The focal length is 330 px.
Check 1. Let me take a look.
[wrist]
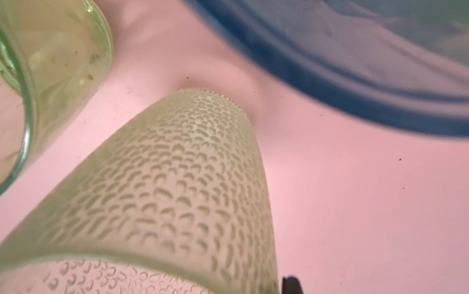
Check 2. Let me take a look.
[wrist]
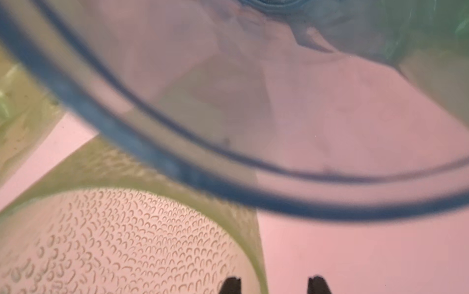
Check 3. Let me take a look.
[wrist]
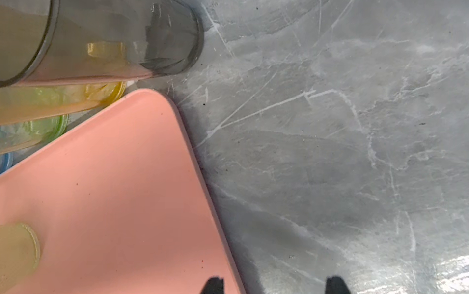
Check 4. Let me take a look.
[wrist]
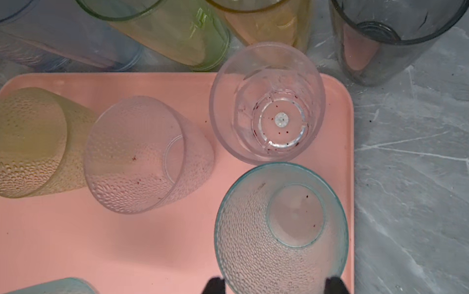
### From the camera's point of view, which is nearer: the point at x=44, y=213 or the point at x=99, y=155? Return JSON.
{"answer": "point at x=99, y=155"}

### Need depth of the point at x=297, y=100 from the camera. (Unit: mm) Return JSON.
{"answer_mm": 312}

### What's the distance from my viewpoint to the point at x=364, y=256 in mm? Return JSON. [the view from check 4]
{"answer_mm": 291}

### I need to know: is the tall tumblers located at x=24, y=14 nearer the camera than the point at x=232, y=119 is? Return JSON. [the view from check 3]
{"answer": true}

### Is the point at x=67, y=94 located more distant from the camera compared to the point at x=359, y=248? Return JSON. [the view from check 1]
{"answer": false}

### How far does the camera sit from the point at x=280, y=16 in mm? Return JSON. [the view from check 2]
{"answer_mm": 155}

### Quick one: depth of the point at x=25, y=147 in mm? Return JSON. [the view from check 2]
{"answer_mm": 121}

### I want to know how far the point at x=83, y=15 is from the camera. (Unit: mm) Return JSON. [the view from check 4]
{"answer_mm": 269}

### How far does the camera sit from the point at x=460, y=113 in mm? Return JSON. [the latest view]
{"answer_mm": 276}

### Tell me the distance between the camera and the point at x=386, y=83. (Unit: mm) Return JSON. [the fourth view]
{"answer_mm": 296}

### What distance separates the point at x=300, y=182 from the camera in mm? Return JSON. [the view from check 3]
{"answer_mm": 256}

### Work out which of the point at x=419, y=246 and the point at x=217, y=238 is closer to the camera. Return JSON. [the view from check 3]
{"answer": "point at x=419, y=246"}

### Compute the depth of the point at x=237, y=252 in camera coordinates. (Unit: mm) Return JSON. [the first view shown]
{"answer_mm": 78}

